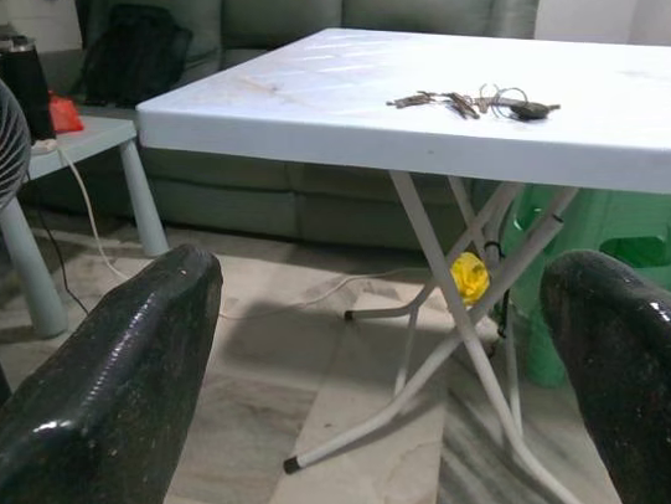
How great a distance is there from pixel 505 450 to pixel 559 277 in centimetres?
103.4

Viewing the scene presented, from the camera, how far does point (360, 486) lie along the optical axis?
945mm

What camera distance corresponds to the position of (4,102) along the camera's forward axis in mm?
658

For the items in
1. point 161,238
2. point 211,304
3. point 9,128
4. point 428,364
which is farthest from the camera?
point 161,238

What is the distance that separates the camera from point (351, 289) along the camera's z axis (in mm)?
1496

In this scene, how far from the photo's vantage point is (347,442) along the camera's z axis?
970 mm

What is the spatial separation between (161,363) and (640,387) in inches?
2.65

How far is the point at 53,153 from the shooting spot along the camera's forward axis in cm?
126.5

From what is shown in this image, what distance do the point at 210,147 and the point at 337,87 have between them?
0.188 metres

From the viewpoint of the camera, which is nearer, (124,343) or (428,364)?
(124,343)

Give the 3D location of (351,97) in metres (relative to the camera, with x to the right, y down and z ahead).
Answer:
(0.019, -0.177, 0.576)

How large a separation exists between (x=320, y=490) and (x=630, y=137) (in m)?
0.790

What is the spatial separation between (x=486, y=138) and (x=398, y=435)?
0.760 meters

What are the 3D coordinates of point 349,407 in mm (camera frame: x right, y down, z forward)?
(30, 338, 1107)

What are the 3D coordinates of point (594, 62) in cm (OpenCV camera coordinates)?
(41.4, -30.2, 79.1)

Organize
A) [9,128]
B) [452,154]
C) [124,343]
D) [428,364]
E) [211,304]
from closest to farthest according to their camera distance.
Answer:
[124,343] < [211,304] < [452,154] < [9,128] < [428,364]

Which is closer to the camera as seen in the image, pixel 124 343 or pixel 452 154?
pixel 124 343

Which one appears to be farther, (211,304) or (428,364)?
(428,364)

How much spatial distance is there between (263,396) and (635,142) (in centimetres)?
92.2

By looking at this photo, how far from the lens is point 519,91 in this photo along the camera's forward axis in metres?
0.603

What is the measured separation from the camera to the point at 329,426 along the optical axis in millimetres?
1064

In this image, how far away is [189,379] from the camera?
8.3 centimetres

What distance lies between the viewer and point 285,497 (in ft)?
3.049
